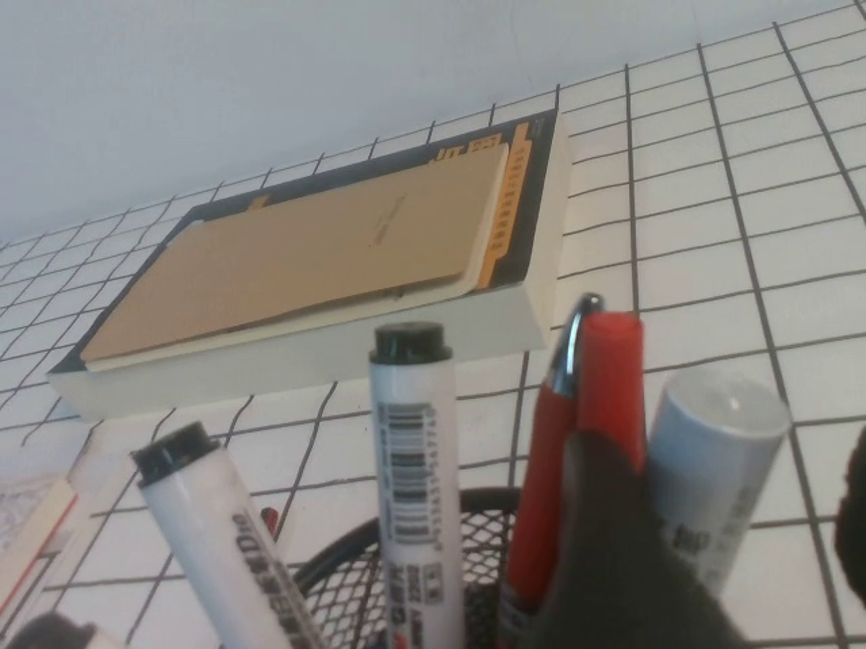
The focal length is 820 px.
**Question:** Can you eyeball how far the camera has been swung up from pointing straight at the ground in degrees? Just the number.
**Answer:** 58

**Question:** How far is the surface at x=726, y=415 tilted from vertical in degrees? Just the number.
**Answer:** 68

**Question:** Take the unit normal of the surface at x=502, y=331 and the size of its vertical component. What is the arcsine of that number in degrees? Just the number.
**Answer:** 1

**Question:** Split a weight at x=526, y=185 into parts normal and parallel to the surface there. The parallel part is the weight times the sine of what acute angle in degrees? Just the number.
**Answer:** 1

